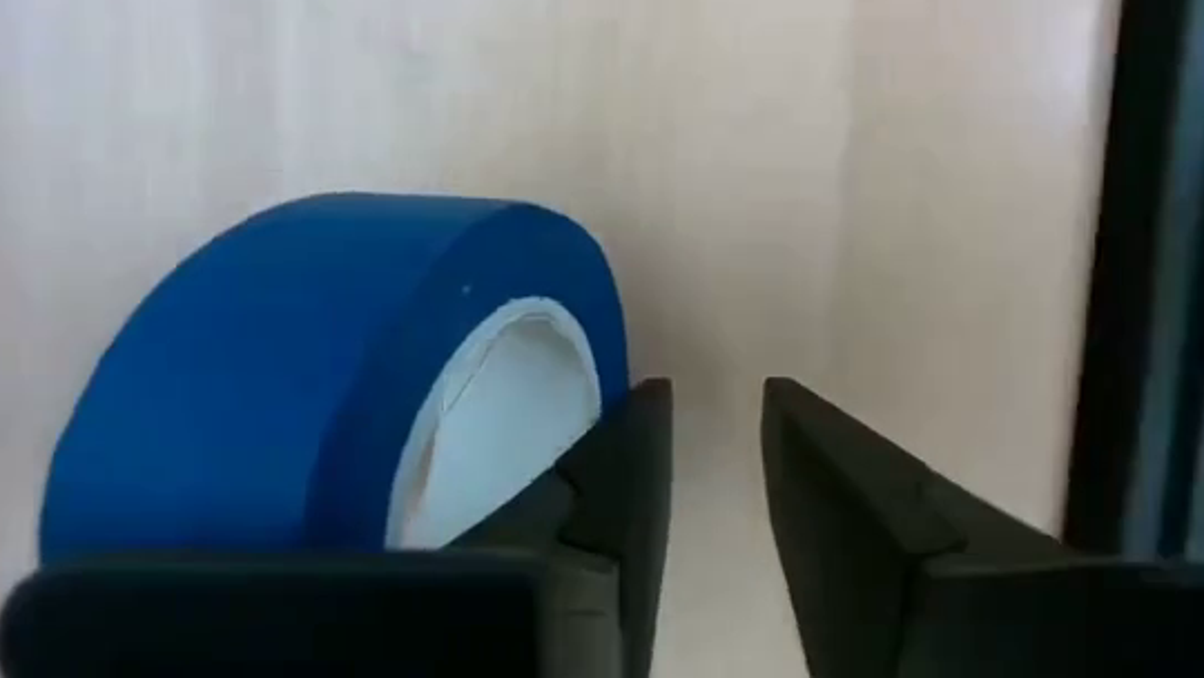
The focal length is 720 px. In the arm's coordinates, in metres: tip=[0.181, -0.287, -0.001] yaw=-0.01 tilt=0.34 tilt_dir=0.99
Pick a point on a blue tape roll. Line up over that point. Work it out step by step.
Blue tape roll: at (331, 389)
Spot straight below the gripper: (696, 395)
Gap right in the picture: about -0.046 m
Gap up in the picture: about 0.013 m
Picture right, in the arm's axes = (cos(yaw), sin(yaw)) = (cos(-0.01), sin(-0.01)) = (1.000, -0.010)
Picture up, in the arm's axes = (-sin(yaw), cos(yaw)) = (0.010, 1.000)
Move = gap right * picture right + gap up * picture up = -0.046 * (1.000, -0.010) + 0.013 * (0.010, 1.000) = (-0.046, 0.013) m
Target = tip + move = (0.181, -0.287) + (-0.046, 0.013) = (0.135, -0.274) m
Distance to move = sqrt((-0.046)^2 + 0.013^2) = 0.048 m
Lined up before moving (within 0.02 m)? 0.048 >= 0.02, so no
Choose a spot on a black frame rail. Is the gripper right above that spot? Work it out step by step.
Black frame rail: at (1164, 210)
Spot straight below the gripper: (696, 395)
Gap right in the picture: about 0.084 m
Gap up in the picture: about 0.031 m
Picture right, in the arm's axes = (cos(yaw), sin(yaw)) = (cos(-0.01), sin(-0.01)) = (1.000, -0.010)
Picture up, in the arm's axes = (-sin(yaw), cos(yaw)) = (0.010, 1.000)
Move = gap right * picture right + gap up * picture up = 0.084 * (1.000, -0.010) + 0.031 * (0.010, 1.000) = (0.084, 0.030) m
Target = tip + move = (0.181, -0.287) + (0.084, 0.030) = (0.265, -0.257) m
Distance to move = sqrt(0.084^2 + 0.030^2) = 0.089 m
Lined up (within 0.02 m)? 0.089 >= 0.02, so no
